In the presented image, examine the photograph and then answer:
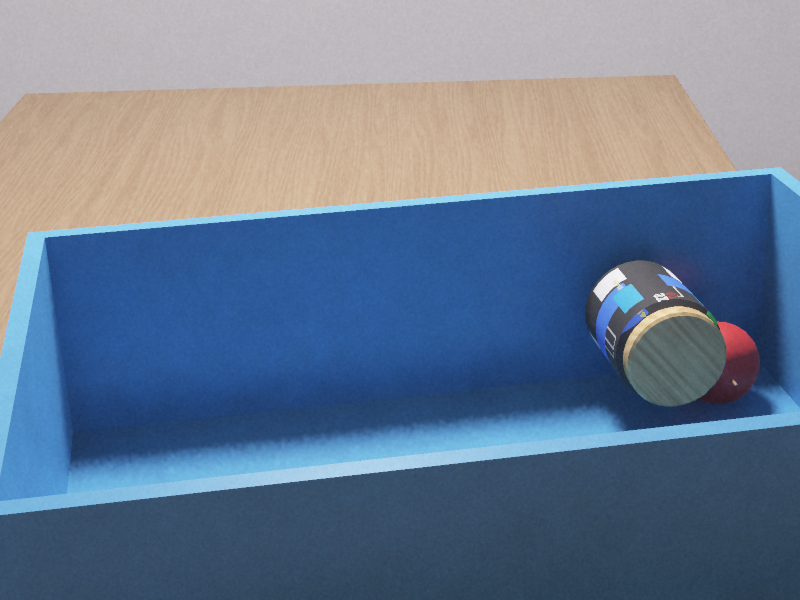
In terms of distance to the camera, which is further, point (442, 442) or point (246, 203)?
point (246, 203)

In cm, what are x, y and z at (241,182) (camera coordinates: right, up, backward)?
(-18.8, 14.0, -166.2)

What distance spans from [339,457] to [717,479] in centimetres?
37.6

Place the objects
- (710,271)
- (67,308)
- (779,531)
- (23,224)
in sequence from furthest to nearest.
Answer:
1. (23,224)
2. (710,271)
3. (67,308)
4. (779,531)

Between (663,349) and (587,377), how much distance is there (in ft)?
0.527

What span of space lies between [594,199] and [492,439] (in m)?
0.207

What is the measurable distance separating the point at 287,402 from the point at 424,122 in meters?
0.799

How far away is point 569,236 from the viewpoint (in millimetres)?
1118

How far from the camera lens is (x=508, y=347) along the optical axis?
3.771 feet

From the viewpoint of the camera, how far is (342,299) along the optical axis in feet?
3.634

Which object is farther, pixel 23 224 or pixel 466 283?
pixel 23 224

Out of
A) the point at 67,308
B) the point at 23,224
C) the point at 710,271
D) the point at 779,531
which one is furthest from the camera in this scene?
the point at 23,224

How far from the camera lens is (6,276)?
1.421 metres

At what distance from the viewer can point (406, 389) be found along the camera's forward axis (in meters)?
1.150

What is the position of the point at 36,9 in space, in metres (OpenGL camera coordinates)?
(-0.888, 0.709, -3.415)

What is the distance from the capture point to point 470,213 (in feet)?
3.595

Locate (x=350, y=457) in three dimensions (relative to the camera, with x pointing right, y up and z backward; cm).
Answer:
(-3.8, -12.0, -106.6)

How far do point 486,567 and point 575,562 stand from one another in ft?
0.165

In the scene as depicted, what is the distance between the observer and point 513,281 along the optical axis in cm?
112.6

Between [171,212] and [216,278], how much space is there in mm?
513

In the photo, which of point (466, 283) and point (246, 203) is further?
point (246, 203)

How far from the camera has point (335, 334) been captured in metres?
1.119

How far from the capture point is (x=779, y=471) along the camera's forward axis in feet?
2.515
